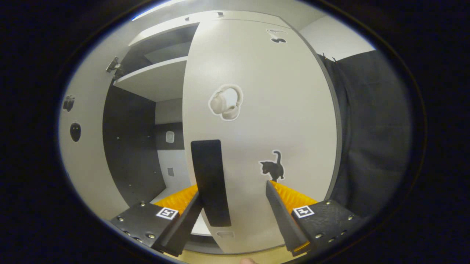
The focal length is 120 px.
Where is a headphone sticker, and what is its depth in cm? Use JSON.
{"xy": [224, 109], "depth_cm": 13.0}
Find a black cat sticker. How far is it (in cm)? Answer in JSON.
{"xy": [271, 167], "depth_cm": 13.8}
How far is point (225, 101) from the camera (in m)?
0.13
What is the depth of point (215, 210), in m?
0.12
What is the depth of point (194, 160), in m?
0.11
